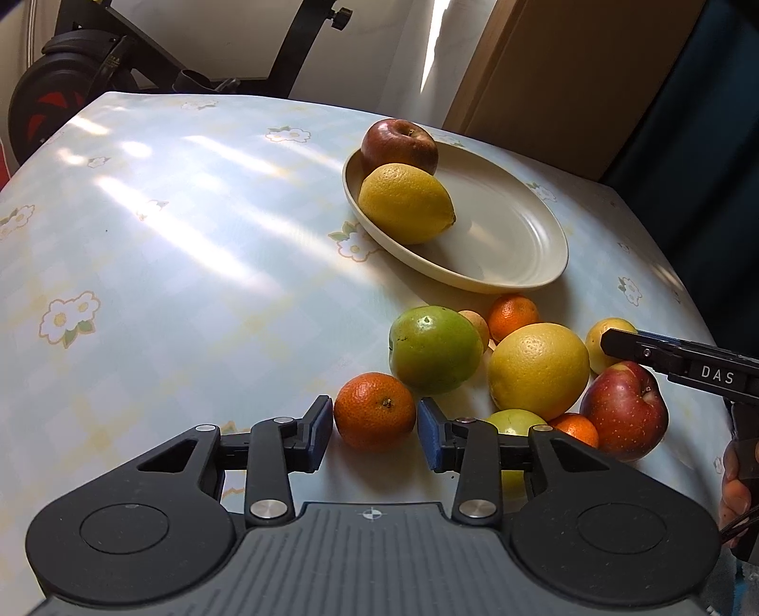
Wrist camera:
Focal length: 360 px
Operator: Range to the apple at (391, 140)? I need it in meters.
Robot: 0.237
Operator: Width across the green fruit at (436, 347), please. I need it in meters.
Robot: 0.046
Operator: What is the distance between the plate at (507, 242) and the green fruit at (436, 347), measured point to point? I need it in meters.
Robot: 0.176
